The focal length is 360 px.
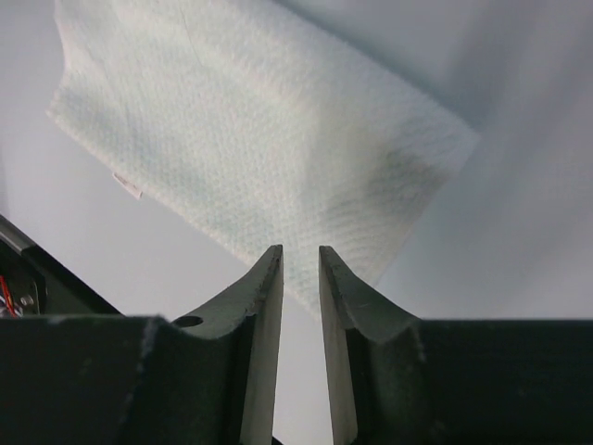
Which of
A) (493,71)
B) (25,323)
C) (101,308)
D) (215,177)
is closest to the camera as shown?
(25,323)

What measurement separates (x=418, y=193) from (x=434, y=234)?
2.1 centimetres

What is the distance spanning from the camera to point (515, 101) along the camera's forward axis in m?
0.14

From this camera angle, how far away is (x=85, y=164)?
288mm

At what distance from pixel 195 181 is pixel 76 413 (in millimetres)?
201

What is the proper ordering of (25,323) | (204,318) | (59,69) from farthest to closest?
(59,69) → (204,318) → (25,323)

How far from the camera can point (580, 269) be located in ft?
0.47

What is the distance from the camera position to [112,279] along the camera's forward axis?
323 millimetres

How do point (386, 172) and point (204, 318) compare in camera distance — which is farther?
point (386, 172)

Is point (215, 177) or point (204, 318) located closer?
point (204, 318)

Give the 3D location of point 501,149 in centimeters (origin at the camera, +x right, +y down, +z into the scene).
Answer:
(8.0, -3.0, 14.4)

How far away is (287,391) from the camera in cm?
25.5

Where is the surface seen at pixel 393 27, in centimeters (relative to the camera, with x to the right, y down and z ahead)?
(3.8, -8.2, 14.9)

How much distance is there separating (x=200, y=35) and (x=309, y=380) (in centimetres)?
21.9

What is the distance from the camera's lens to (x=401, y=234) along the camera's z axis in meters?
0.17

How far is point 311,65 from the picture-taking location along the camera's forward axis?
0.558 ft

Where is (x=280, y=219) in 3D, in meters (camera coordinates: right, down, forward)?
(-0.012, -0.003, 0.204)

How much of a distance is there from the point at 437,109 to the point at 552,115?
0.134 ft

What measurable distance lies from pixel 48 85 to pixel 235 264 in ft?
0.68

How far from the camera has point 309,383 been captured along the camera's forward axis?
0.791 feet

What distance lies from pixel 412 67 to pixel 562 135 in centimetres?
6.3

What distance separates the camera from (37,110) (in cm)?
29.7

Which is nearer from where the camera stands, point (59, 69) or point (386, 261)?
point (386, 261)
